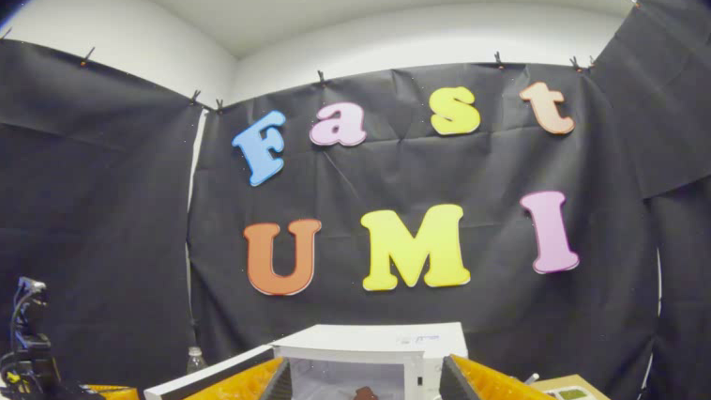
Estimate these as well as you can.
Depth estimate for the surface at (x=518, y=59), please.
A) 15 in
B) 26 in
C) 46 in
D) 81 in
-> C
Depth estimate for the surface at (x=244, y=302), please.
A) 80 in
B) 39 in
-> B
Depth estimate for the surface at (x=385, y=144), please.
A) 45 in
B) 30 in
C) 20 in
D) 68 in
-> A
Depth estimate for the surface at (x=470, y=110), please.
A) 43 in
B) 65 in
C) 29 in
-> A
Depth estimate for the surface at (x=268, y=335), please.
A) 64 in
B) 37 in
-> B
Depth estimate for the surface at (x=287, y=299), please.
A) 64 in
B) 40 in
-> B
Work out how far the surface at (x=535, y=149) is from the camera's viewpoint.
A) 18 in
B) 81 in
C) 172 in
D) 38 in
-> D
